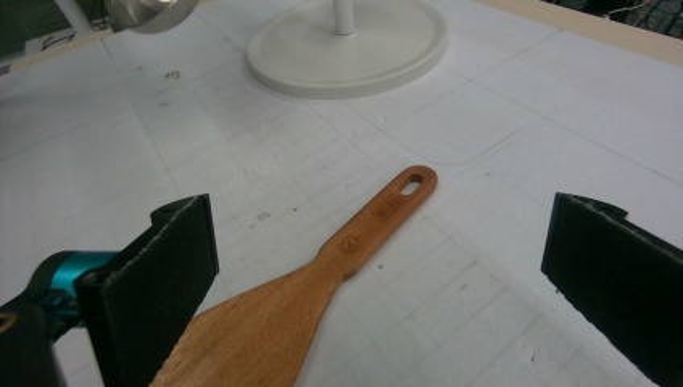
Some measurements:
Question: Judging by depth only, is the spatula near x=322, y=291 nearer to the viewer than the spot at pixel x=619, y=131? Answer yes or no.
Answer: yes

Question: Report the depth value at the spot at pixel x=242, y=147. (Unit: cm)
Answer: It's 27.7 centimeters away.

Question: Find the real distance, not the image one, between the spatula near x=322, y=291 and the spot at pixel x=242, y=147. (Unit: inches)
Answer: Looks like 5.8 inches.

